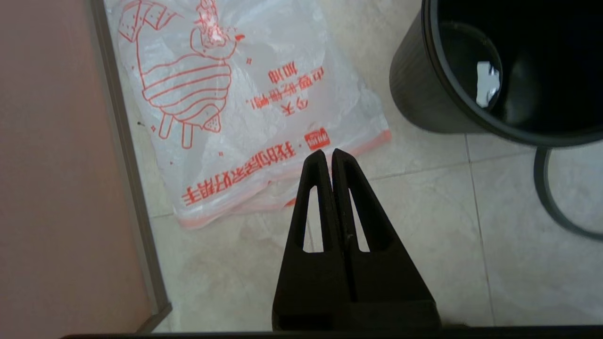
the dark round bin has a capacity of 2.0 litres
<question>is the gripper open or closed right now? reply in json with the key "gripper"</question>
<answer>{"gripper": "closed"}</answer>
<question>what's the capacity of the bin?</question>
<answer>2.0 litres</answer>
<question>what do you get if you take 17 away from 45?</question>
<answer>28</answer>
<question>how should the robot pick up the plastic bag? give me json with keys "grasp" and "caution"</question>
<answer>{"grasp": "pinch a raised fold or edge of the plastic", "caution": "it's thin and floppy, so lift slowly and avoid tearing it"}</answer>
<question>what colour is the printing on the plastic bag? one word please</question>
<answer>red</answer>
<question>The spot at 235,108: less than 22 centimetres from camera? (Y/N)</question>
<answer>N</answer>
